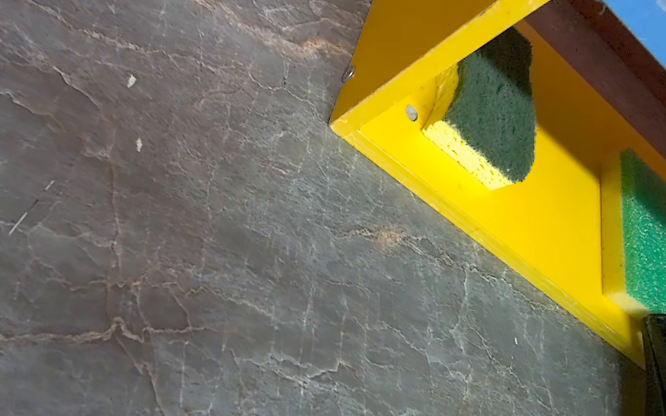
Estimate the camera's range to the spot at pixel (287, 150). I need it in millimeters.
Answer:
248 mm
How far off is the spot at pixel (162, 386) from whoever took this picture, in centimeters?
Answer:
18.1 cm
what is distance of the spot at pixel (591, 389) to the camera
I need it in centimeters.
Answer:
34.9 cm
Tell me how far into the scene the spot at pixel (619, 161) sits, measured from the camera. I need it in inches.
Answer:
16.2 in
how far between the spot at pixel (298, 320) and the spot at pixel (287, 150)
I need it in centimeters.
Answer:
8.1 cm
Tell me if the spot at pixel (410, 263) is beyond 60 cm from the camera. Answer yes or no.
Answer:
no
